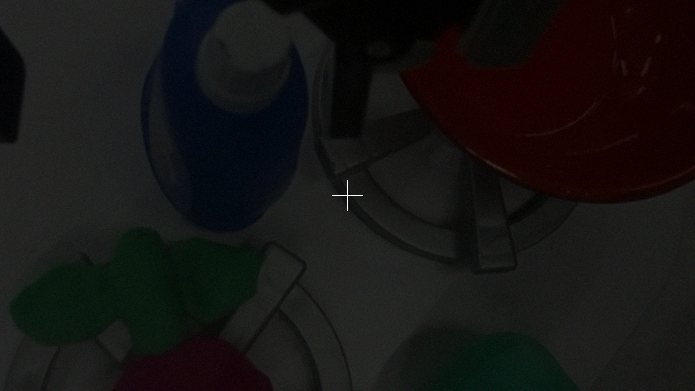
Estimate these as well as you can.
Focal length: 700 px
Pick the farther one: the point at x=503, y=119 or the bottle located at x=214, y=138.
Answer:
point at x=503, y=119
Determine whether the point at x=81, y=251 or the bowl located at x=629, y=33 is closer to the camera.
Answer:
point at x=81, y=251
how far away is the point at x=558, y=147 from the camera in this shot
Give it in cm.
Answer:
28.9
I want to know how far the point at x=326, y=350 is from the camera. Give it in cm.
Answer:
27.7
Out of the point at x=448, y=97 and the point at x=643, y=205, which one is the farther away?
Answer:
point at x=643, y=205
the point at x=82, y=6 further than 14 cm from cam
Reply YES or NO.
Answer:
YES
